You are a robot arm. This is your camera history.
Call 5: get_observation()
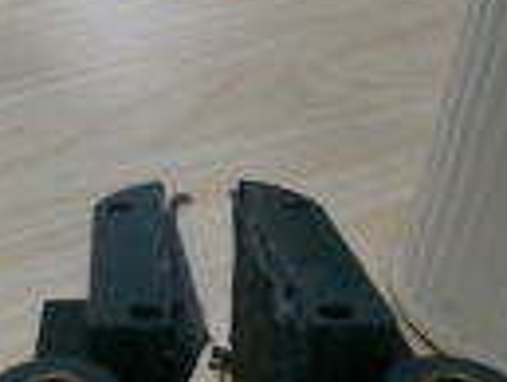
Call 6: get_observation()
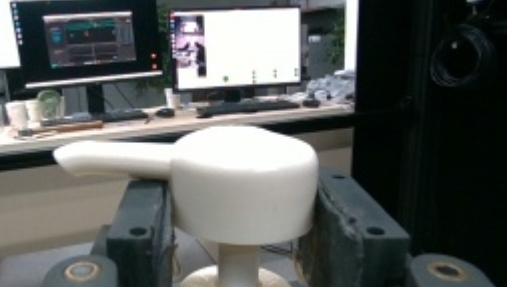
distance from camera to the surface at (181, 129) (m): 1.50
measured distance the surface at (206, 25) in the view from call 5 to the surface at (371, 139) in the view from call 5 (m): 0.11
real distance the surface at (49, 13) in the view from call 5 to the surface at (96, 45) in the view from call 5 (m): 0.04
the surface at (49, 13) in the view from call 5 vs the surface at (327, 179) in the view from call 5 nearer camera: surface at (327, 179) in the view from call 5
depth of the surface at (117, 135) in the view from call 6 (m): 1.41
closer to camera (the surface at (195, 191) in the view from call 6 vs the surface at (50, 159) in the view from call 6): surface at (195, 191) in the view from call 6
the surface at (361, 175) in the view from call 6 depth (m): 1.49
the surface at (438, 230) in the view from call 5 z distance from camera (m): 0.19
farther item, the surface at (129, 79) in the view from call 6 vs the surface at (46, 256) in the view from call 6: surface at (46, 256) in the view from call 6
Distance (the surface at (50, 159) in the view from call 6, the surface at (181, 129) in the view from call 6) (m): 0.56
